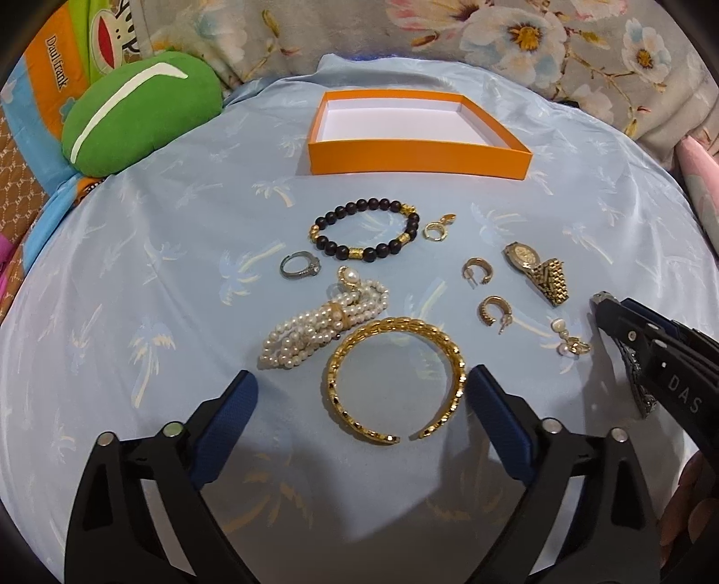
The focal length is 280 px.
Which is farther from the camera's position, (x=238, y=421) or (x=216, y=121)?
(x=216, y=121)

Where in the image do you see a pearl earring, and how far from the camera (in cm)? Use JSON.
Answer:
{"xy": [568, 341], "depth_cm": 12.0}

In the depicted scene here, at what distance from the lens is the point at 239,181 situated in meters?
0.225

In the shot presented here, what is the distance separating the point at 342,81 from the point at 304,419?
0.492 meters

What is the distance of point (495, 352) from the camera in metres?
0.121

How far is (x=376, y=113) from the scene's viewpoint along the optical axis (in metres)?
0.321

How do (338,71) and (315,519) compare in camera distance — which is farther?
(338,71)

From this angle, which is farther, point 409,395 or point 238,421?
point 409,395

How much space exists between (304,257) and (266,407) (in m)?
0.089

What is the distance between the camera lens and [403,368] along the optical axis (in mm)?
119

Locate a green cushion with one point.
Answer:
(139,112)

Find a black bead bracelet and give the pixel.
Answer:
(366,234)

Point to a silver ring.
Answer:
(299, 265)

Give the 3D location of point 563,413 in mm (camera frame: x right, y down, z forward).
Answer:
(99, 59, 98)

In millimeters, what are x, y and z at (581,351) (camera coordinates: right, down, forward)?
(123, 33, 114)

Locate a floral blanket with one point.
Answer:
(539,35)

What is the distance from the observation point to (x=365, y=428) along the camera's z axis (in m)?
0.102

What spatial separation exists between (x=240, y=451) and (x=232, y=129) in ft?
1.274

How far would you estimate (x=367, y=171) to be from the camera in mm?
221

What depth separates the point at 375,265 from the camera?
157mm

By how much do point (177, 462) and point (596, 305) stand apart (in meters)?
0.223

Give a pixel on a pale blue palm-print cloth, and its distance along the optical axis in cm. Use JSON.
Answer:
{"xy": [134, 314], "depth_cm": 13.8}

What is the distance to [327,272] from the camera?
155 mm
